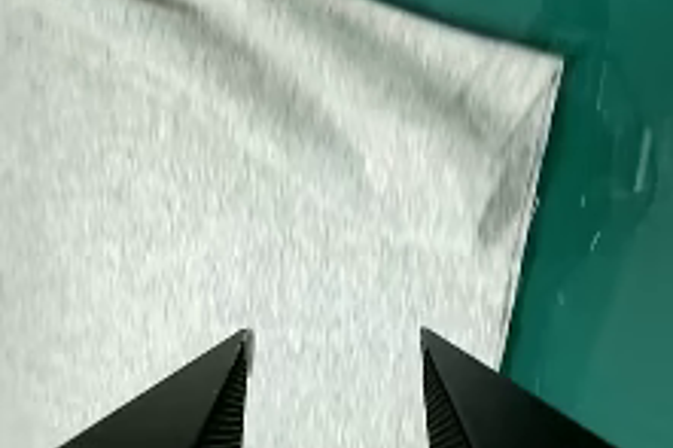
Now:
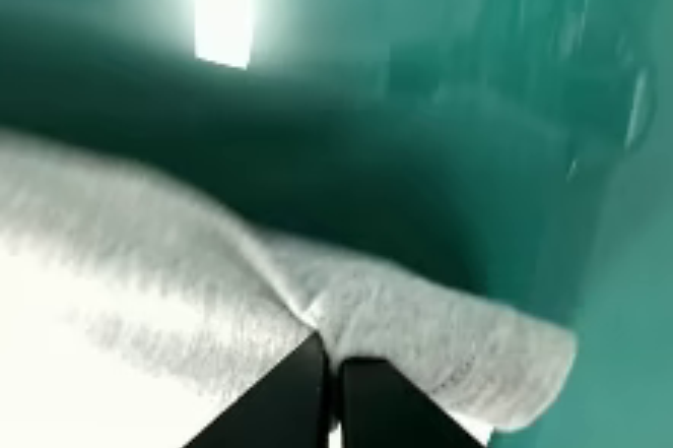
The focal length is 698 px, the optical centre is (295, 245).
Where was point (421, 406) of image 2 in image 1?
on the gripper
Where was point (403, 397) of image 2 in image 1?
on the gripper
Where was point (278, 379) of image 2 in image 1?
on the gripper
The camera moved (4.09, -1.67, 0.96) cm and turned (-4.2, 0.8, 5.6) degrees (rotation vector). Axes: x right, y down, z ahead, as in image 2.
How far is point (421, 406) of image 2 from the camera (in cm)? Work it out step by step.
Match in image 1: it moves with the camera, so can't triangulate
Estimated depth: about 12.5 cm
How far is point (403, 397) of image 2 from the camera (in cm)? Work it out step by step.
Match in image 1: it moves with the camera, so can't triangulate
Estimated depth: about 13.1 cm
